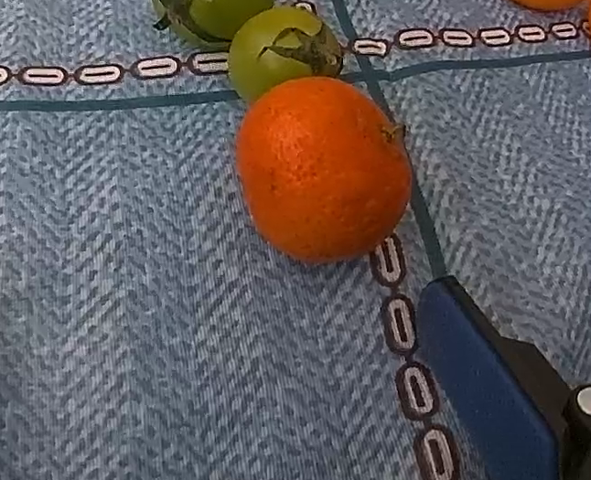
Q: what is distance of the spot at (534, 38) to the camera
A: 7 inches.
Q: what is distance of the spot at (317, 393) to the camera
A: 4 inches.
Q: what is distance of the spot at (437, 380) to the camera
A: 5 inches.
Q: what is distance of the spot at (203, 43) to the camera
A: 6 inches.
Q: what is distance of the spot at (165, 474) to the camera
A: 4 inches.
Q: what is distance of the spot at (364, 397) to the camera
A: 4 inches.
